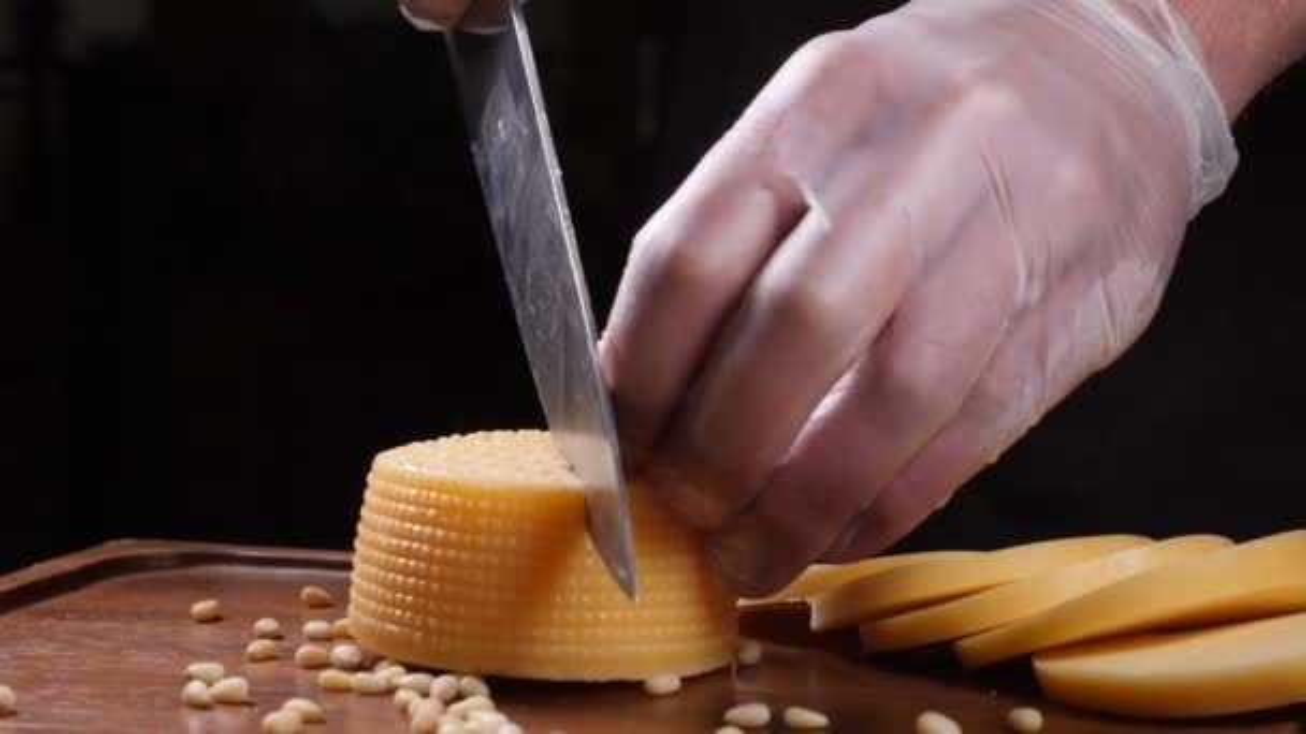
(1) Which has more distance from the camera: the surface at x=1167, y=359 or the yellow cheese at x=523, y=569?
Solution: The farther one is the surface at x=1167, y=359.
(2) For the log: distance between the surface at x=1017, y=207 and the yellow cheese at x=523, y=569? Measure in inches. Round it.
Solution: I get 6 in.
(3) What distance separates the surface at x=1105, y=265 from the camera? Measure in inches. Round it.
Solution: It's roughly 25 in from the lens.
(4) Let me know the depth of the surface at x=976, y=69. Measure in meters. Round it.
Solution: The surface at x=976, y=69 sits about 0.64 m away.
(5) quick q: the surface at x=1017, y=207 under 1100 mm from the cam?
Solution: Yep
